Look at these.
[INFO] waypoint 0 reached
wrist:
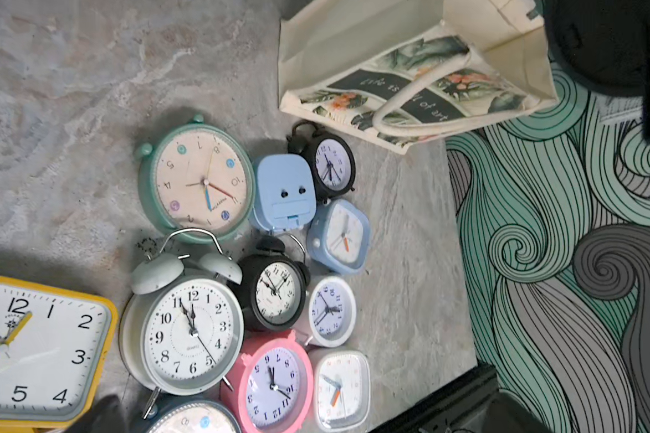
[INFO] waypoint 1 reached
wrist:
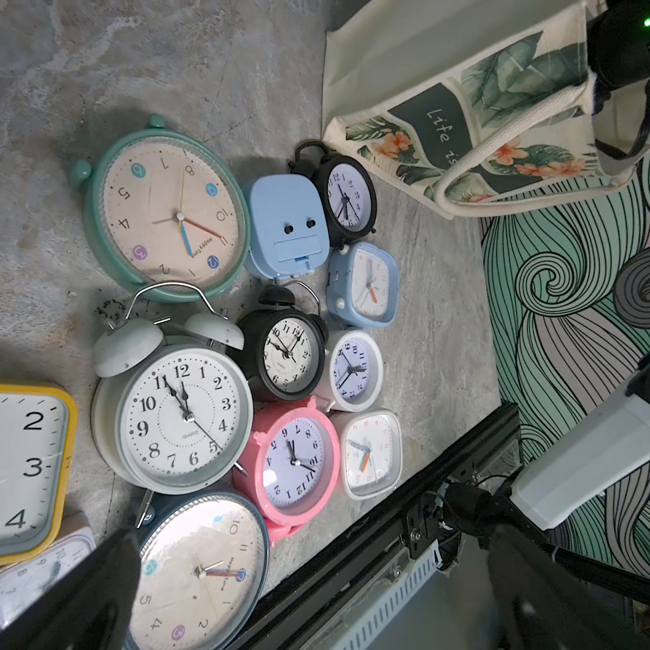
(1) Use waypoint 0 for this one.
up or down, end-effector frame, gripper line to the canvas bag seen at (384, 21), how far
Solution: Up by 6.2 cm.
